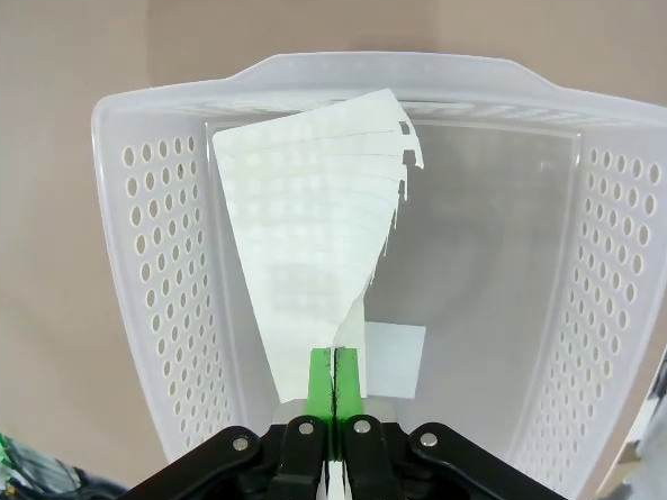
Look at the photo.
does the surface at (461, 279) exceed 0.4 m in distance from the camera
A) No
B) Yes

A

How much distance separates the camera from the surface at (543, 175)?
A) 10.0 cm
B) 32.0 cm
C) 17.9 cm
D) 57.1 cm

C

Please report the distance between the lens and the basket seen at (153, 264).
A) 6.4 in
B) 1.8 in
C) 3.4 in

A

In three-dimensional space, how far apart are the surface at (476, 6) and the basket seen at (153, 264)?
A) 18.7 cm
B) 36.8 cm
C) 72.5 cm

A

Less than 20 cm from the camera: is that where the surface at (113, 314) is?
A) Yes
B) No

B

